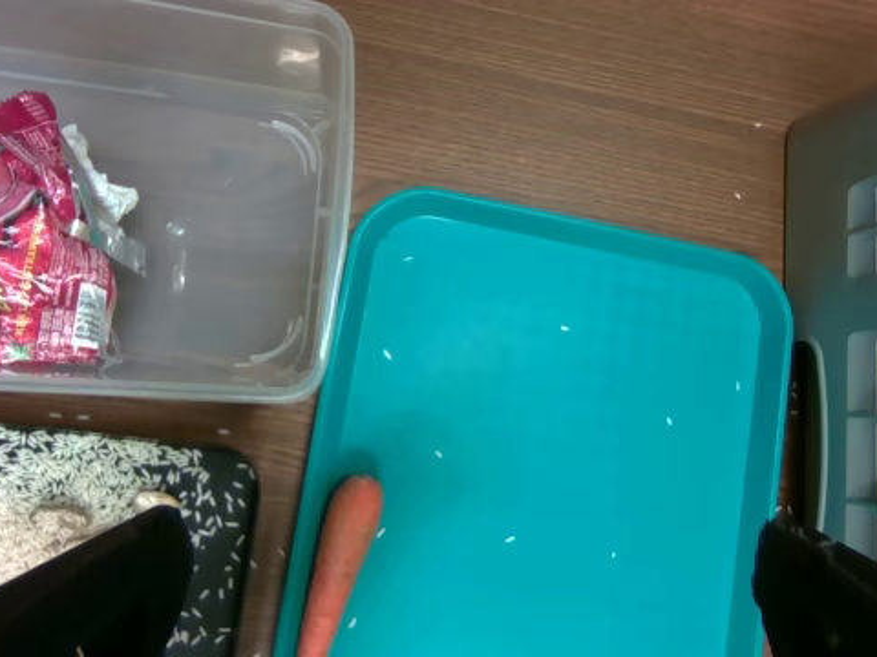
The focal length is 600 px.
Relative to the jaws, the side-to-side position of the teal tray at <552, 400> is five centimetres right.
The TCP must translate sideways to align with the carrot at <357, 502>, by seven centimetres left.
